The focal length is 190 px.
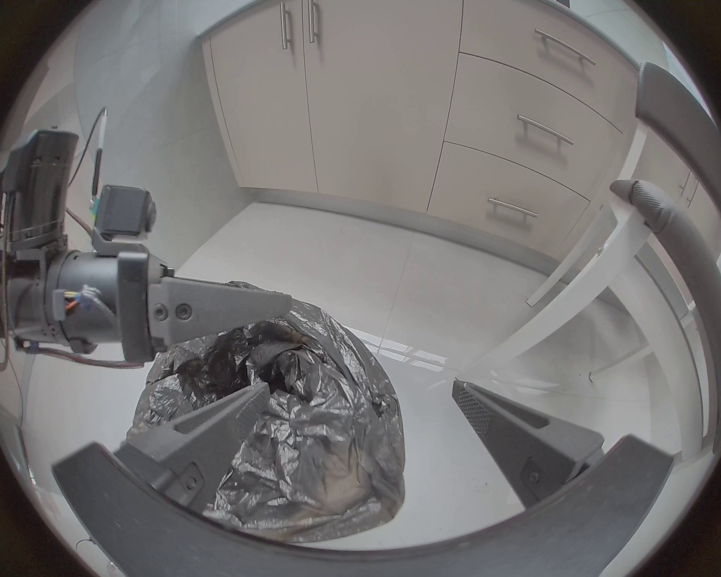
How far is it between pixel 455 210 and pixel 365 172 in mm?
290

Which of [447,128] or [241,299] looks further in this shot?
[447,128]

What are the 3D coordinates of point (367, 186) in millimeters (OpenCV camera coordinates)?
(21, -320, 562)

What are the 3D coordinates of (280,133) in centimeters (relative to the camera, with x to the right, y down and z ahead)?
(-25.5, -49.5, 49.0)

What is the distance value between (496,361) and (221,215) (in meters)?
0.997

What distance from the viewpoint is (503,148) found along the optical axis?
0.336m

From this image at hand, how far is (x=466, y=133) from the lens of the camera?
1.147 feet

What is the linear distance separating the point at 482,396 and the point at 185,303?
13.5 centimetres

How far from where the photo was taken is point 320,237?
0.659 metres

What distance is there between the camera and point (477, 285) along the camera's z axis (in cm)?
54.0

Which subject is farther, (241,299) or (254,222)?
(254,222)

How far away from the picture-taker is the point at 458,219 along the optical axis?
21.04 inches

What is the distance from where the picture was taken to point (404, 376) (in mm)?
389

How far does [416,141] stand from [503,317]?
529mm

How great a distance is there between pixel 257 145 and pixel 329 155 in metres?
0.287

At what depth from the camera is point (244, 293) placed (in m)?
0.088

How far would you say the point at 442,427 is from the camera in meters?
0.322

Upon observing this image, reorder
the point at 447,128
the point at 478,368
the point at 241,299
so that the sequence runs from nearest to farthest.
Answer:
the point at 241,299, the point at 478,368, the point at 447,128

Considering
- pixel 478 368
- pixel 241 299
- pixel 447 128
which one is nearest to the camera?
pixel 241 299

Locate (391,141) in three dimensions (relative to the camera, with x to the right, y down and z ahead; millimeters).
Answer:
(82, -387, 431)

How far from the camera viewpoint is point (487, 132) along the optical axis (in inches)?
12.76

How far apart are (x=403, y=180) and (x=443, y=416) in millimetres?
598

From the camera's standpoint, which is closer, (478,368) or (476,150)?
(478,368)
